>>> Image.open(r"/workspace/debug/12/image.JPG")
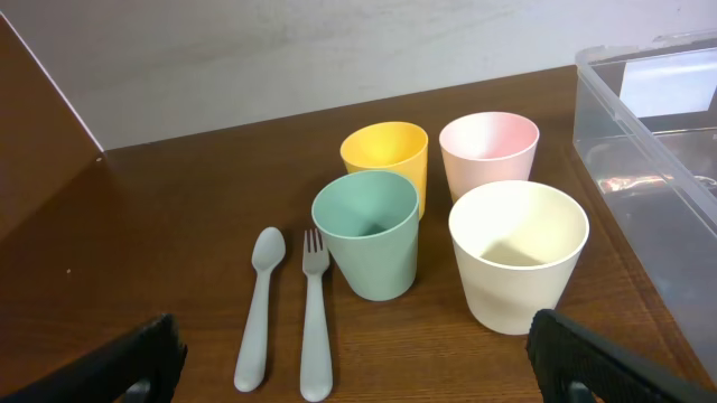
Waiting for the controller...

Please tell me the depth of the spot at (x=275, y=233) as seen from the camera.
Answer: approx. 37.1 cm
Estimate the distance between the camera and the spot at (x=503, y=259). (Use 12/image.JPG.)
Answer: approx. 27.3 cm
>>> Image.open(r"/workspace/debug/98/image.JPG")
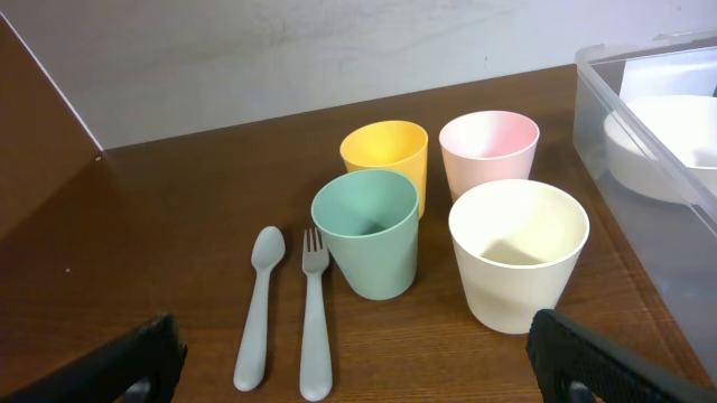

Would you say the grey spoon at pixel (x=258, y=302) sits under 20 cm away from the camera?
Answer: no
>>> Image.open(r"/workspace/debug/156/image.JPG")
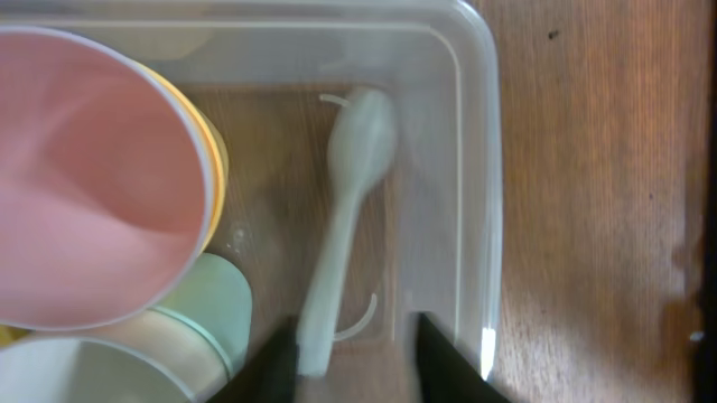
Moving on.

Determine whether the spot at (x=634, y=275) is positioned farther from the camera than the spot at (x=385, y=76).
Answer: yes
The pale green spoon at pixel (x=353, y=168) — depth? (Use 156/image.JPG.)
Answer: approx. 20.6 cm
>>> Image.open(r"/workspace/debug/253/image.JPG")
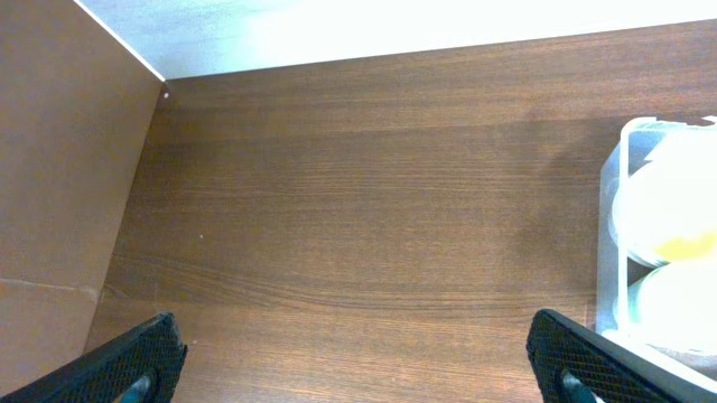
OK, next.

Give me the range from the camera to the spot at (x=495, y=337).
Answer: approx. 43.3 cm
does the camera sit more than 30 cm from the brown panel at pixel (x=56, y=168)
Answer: yes
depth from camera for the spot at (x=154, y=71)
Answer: approx. 70.9 cm
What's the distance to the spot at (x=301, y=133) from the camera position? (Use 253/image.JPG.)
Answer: approx. 60.4 cm
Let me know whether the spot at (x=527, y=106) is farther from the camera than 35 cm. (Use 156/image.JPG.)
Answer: no
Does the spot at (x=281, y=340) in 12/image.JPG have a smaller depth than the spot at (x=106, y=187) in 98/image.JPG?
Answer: yes
